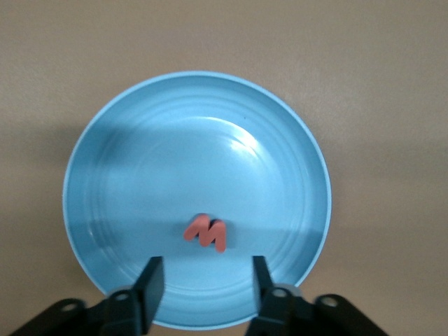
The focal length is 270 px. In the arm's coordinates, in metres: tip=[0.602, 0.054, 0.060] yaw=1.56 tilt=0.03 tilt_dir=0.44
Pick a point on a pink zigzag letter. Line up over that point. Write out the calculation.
Pink zigzag letter: at (199, 227)
Going straight down, the gripper lands at: (210, 234)
Gap right in the image ≈ -0.008 m
Gap up in the image ≈ 0.006 m
Image right, in the arm's axes = (cos(yaw), sin(yaw)) = (cos(1.56), sin(1.56)) = (0.011, 1.000)
Image up, in the arm's axes = (-sin(yaw), cos(yaw)) = (-1.000, 0.011)
Move = gap right · image right + gap up · image up = -0.008 · (0.011, 1.000) + 0.006 · (-1.000, 0.011) = (-0.006, -0.008) m
Target = tip + move = (0.602, 0.054) + (-0.006, -0.008) = (0.596, 0.046) m
Length of the move = √((-0.006)² + (-0.008)²) = 0.010 m
Already lined up (within 0.02 m)? 0.010 < 0.02, so yes
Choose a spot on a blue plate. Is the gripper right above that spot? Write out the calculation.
Blue plate: at (189, 143)
Going straight down, the gripper lands at: (210, 234)
Gap right in the image ≈ -0.015 m
Gap up in the image ≈ 0.073 m
Image right, in the arm's axes = (cos(yaw), sin(yaw)) = (cos(1.56), sin(1.56)) = (0.011, 1.000)
Image up, in the arm's axes = (-sin(yaw), cos(yaw)) = (-1.000, 0.011)
Move = gap right · image right + gap up · image up = -0.015 · (0.011, 1.000) + 0.073 · (-1.000, 0.011) = (-0.073, -0.014) m
Target = tip + move = (0.602, 0.054) + (-0.073, -0.014) = (0.529, 0.040) m
Length of the move = √((-0.073)² + (-0.014)²) = 0.074 m
Lined up (within 0.02 m)? 0.074 ≥ 0.02, so no
